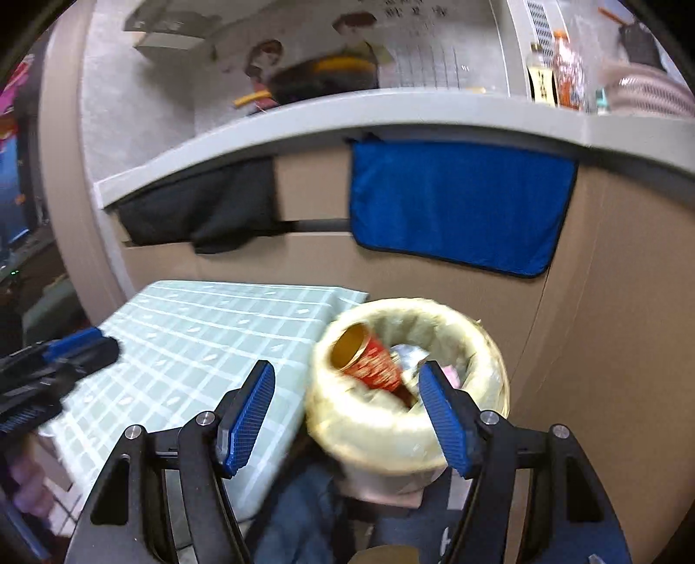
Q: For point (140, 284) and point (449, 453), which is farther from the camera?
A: Point (140, 284).
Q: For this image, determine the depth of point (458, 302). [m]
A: 0.470 metres.
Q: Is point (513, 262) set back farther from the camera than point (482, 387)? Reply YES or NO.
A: YES.
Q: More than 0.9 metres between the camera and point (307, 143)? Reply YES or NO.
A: NO.
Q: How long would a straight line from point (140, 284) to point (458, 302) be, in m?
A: 1.053 metres.
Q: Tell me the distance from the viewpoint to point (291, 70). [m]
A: 0.454 metres.
